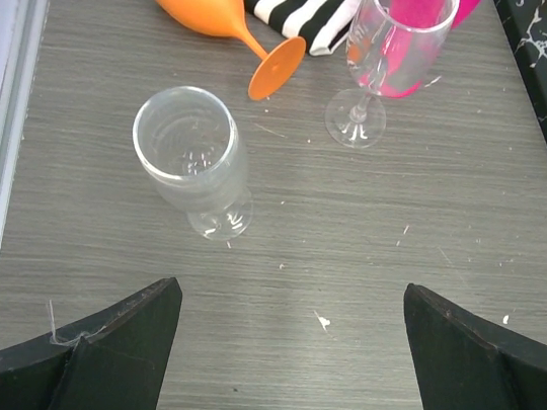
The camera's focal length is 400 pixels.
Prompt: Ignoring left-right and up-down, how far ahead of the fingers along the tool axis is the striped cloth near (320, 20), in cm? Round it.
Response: Roughly 37cm.

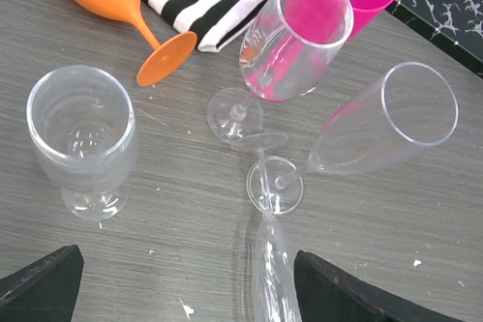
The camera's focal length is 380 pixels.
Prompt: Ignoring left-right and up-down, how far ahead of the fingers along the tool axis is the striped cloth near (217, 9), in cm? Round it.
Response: Roughly 37cm.

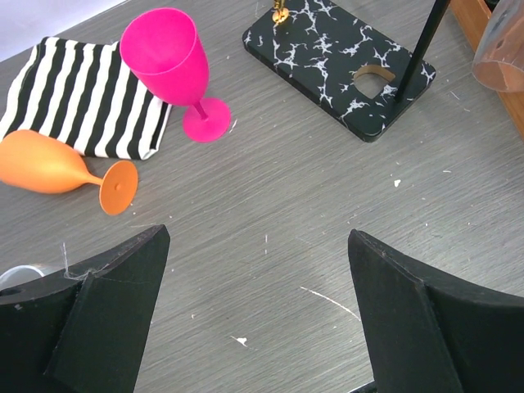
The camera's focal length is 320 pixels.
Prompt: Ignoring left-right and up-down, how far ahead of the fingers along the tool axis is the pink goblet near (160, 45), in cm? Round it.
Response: Roughly 29cm.

